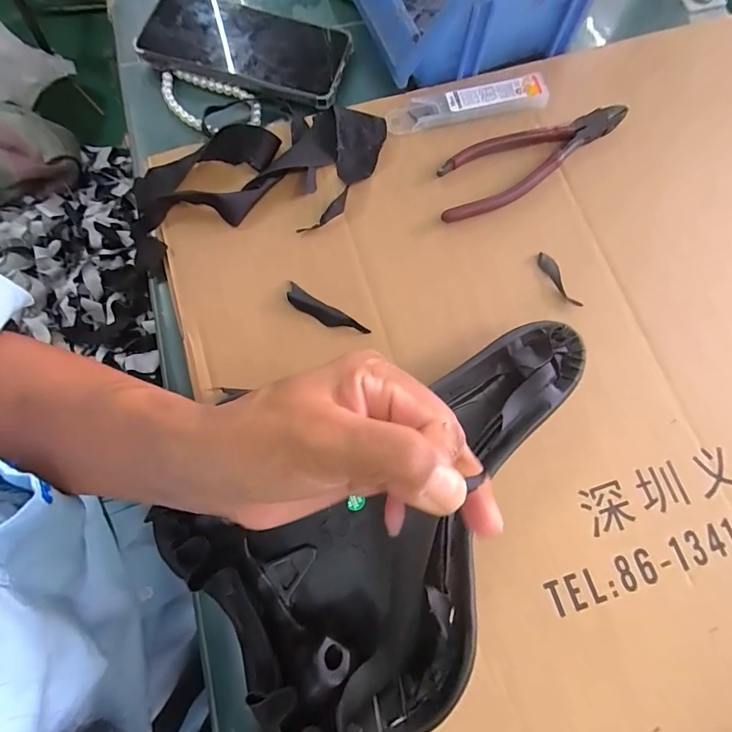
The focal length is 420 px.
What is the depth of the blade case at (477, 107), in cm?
32.7
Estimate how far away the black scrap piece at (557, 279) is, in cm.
29.4
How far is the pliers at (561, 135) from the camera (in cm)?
31.8
